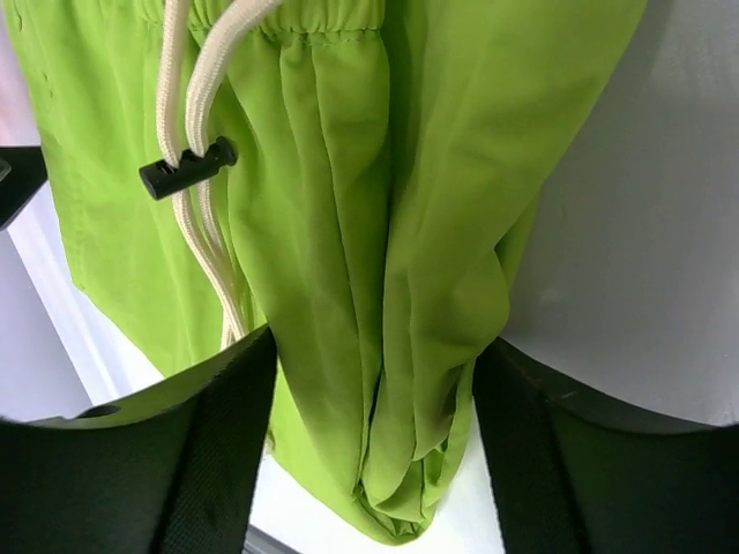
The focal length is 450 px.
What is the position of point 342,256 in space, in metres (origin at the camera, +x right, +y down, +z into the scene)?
(-0.009, -0.005, 0.130)

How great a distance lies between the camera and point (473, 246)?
0.364ft

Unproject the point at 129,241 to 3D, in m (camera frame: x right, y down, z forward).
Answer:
(-0.139, -0.017, 0.261)

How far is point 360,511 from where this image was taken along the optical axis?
7.45 inches

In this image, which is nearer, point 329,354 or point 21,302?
point 329,354

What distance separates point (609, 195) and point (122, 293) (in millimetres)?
278

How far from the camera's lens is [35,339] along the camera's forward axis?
2.359 feet

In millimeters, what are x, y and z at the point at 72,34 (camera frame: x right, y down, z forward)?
(-133, -105, 202)

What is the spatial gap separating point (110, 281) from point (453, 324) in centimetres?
25.7

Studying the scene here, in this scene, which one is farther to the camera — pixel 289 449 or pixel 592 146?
pixel 289 449

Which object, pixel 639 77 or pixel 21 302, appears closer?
pixel 639 77

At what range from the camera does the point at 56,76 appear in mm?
216

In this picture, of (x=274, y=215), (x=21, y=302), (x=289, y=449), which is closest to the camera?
(x=274, y=215)

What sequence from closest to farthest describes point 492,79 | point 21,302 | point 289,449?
point 492,79 → point 289,449 → point 21,302

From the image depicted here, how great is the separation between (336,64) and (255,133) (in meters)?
0.033

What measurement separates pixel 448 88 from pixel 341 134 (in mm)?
28

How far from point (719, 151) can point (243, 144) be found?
0.121m

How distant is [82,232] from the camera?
0.288 metres

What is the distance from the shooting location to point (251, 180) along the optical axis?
13.9cm

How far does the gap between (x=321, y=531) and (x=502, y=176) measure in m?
0.321

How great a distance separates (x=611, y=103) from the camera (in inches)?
4.38

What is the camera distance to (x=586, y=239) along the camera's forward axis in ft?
0.422

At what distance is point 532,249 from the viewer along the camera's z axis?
140 mm
